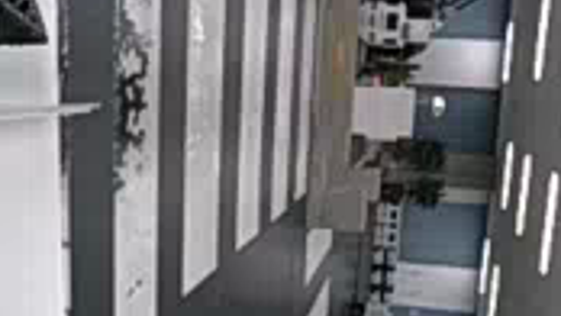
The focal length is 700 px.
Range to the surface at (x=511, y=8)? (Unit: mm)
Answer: The surface at (x=511, y=8) sits about 12541mm away.
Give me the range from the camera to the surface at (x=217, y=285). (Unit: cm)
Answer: It's 383.2cm away.
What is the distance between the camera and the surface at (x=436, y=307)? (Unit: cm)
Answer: It's roughly 1301.3cm from the lens.
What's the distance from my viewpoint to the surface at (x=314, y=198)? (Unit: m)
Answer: I'd estimate 6.712m.
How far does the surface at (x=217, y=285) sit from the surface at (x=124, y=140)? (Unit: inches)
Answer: It comes to 60.5in.
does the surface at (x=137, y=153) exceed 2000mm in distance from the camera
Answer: yes
